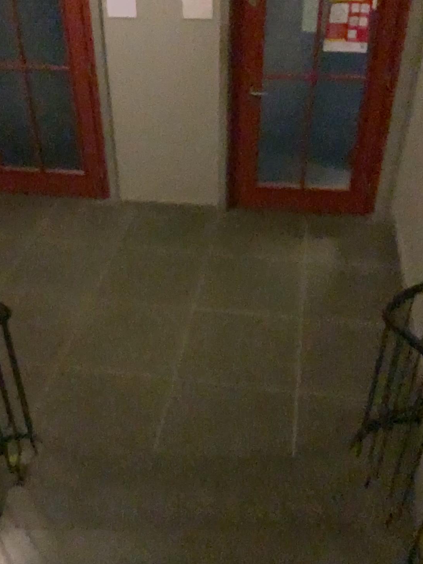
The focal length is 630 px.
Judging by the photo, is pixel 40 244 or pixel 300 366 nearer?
pixel 300 366

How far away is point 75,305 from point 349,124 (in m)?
2.44

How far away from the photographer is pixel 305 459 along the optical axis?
10.0 feet

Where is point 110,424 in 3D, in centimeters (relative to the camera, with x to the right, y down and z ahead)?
(-54, 77, 335)

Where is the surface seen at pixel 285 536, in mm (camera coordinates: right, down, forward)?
(288, 988, 2437)

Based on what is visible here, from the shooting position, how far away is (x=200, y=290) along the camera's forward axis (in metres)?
4.38

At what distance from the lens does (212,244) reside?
485cm

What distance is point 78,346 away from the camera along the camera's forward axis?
3901mm

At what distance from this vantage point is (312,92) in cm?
470

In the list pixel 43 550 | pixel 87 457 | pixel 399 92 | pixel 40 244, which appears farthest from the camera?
pixel 40 244

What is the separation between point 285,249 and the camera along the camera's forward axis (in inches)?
188

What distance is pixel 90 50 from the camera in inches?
185

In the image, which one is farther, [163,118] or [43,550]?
[163,118]

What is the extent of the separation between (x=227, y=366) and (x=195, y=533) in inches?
56.6

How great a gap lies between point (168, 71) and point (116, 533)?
134 inches

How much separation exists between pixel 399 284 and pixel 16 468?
9.21 feet

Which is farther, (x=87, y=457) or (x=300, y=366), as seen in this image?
(x=300, y=366)

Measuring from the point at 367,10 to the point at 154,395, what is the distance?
2.95 meters

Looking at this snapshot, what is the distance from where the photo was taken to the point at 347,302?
4.27 metres

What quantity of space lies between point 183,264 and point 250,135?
1.17 m

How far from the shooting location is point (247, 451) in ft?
10.3

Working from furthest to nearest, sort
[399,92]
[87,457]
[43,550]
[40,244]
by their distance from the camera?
[40,244]
[399,92]
[87,457]
[43,550]

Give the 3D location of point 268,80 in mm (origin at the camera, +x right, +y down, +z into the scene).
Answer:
(420, -1499, 4707)
